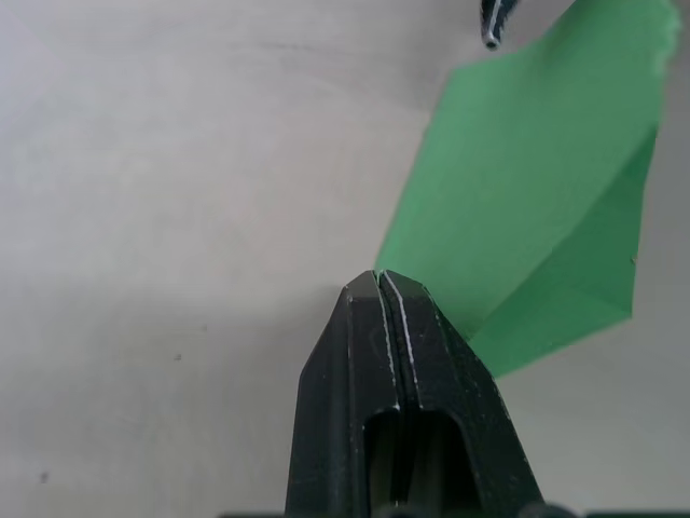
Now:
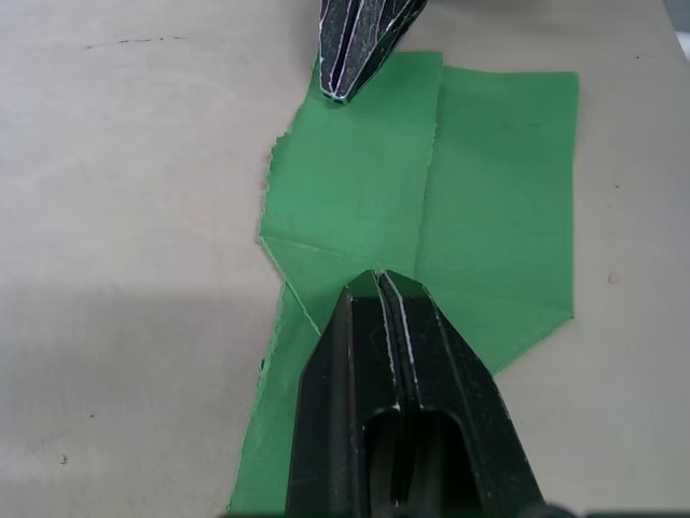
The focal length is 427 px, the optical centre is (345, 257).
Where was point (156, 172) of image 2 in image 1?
[281, 151]
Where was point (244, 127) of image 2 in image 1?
[357, 127]
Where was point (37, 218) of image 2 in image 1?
[181, 172]
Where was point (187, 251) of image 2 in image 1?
[299, 217]
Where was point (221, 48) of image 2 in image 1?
[344, 62]
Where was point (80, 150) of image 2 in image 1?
[220, 125]
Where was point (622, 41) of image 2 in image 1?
out of view
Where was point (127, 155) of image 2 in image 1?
[258, 135]
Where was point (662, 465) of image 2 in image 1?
out of view
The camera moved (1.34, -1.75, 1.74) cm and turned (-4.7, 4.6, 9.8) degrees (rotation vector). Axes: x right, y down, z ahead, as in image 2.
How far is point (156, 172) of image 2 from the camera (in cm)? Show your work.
In image 1: (281, 151)
Lens distortion: small
Corrected for the turn = (281, 151) rotated by (4.7, -4.6, -9.8) degrees = (223, 127)
Disparity in x = 223 - 156 = 67 px
Pixels from centre = 223 - 345 = -122 px
Depth = (focal length × move right - pixels from centre × move ahead) / disparity = (427 × 1.34 - (-122) × 1.74) / 67 = (572.18 - (-212.28)) / 67 = 784.46 / 67 = 11.7 cm
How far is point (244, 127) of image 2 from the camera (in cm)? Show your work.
In image 1: (357, 127)
Lens distortion: small
Corrected for the turn = (357, 127) rotated by (4.7, -4.6, -9.8) degrees = (297, 90)
Disparity in x = 297 - 244 = 53 px
Pixels from centre = 297 - 345 = -48 px
Depth = (focal length × move right - pixels from centre × move ahead) / disparity = (427 × 1.34 - (-48) × 1.74) / 53 = (572.18 - (-83.52)) / 53 = 655.7 / 53 = 12.4 cm
